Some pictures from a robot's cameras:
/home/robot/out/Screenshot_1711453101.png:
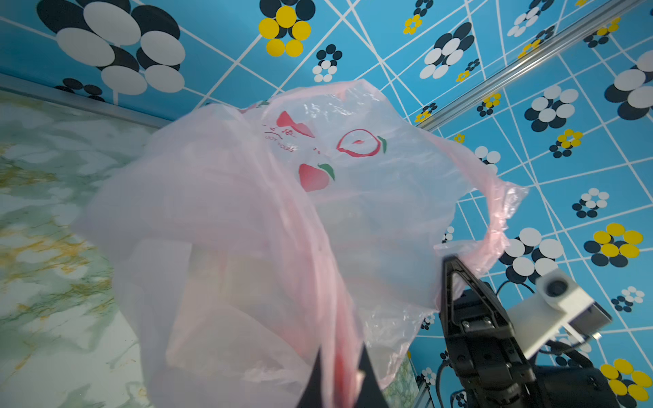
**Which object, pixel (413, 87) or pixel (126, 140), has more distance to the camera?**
Pixel (413, 87).

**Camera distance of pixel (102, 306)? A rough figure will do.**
11 in.

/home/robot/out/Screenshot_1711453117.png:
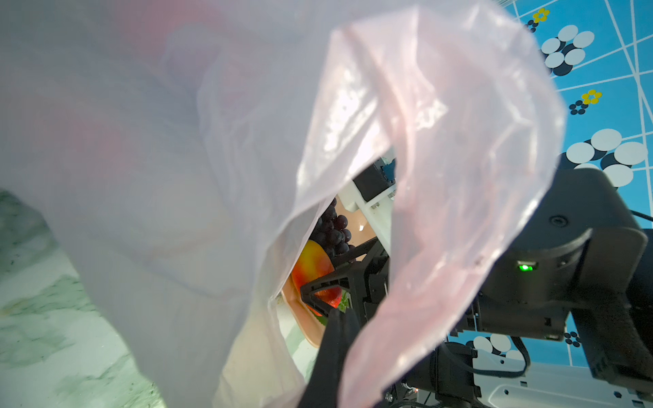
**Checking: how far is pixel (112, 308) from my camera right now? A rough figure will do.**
6 in.

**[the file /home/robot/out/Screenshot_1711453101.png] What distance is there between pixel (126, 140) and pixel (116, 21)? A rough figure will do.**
6 in.

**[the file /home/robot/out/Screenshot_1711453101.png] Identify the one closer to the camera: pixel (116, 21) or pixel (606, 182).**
Pixel (116, 21).

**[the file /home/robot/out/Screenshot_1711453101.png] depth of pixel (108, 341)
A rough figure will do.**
11 in.

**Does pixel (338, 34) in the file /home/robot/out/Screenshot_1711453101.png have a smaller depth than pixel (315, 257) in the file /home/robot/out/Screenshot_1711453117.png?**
Nope.

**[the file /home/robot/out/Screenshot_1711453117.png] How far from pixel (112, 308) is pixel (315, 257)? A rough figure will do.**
6 in.

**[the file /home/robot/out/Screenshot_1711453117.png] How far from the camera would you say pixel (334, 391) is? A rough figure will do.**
2 in.

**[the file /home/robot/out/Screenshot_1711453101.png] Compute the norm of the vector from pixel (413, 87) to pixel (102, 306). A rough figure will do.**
28 in.

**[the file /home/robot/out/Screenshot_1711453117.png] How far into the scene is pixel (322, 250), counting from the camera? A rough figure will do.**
10 in.

